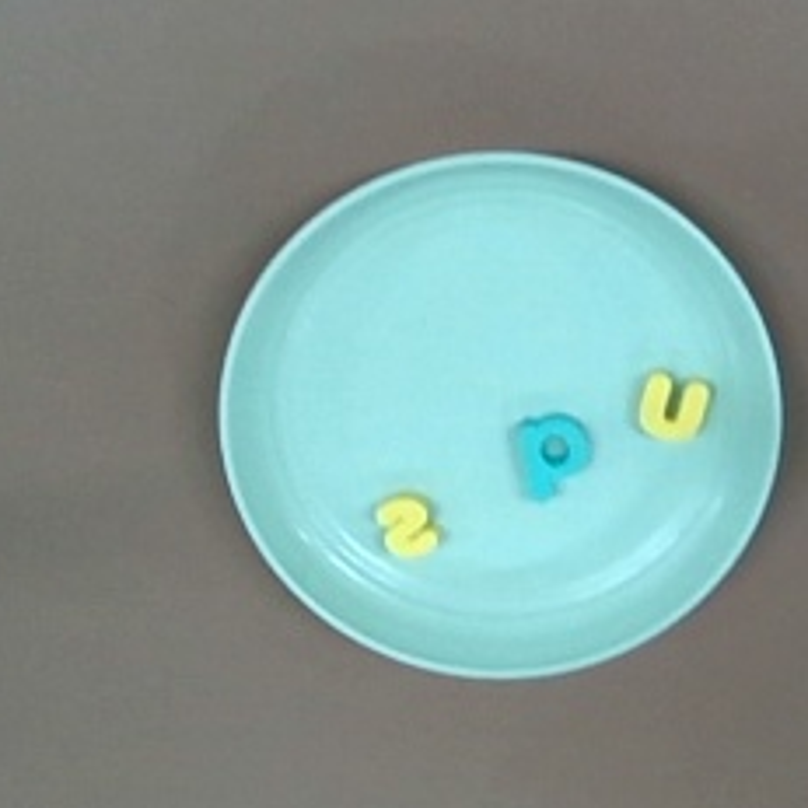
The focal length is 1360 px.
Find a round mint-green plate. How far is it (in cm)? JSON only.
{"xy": [470, 299], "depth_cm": 48.3}
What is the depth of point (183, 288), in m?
0.48
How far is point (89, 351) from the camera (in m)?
0.49
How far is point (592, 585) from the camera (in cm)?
51.8
